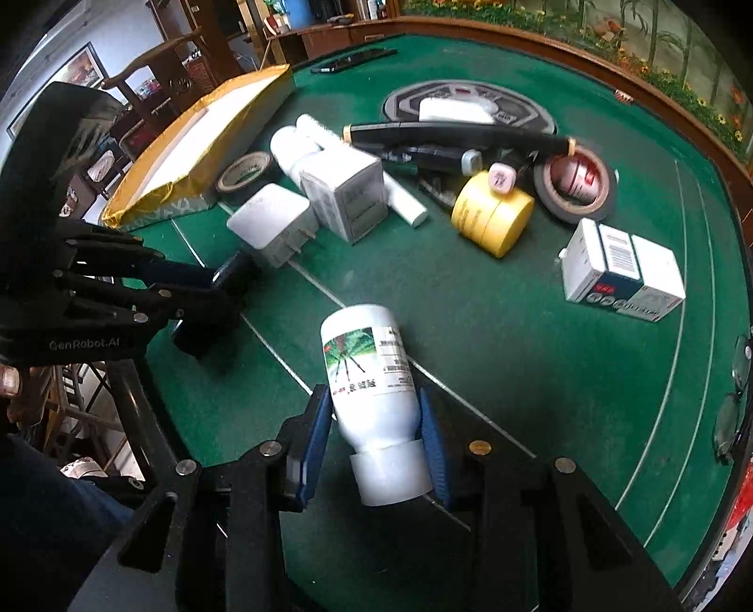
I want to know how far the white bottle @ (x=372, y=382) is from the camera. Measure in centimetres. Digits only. 10.2
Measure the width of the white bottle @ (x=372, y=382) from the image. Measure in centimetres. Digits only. 3.3
